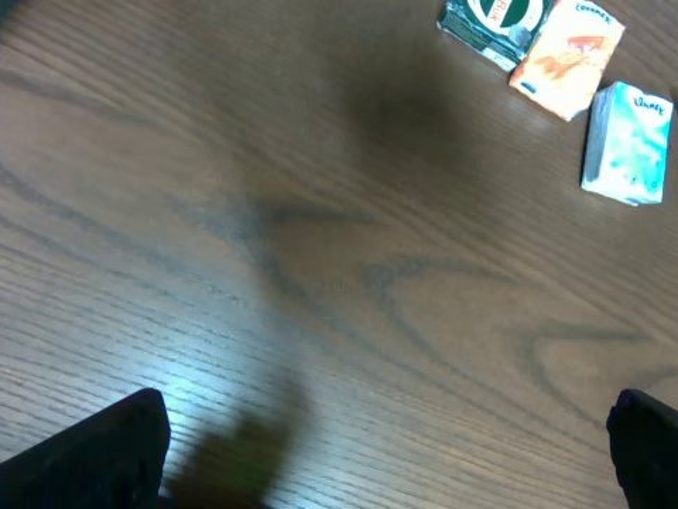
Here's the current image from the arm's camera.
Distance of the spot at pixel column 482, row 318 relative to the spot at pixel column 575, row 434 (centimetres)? approx. 10.7 cm
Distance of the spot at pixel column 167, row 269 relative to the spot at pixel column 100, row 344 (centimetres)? approx. 5.2 cm
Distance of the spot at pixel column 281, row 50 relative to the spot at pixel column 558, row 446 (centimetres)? approx. 31.5 cm
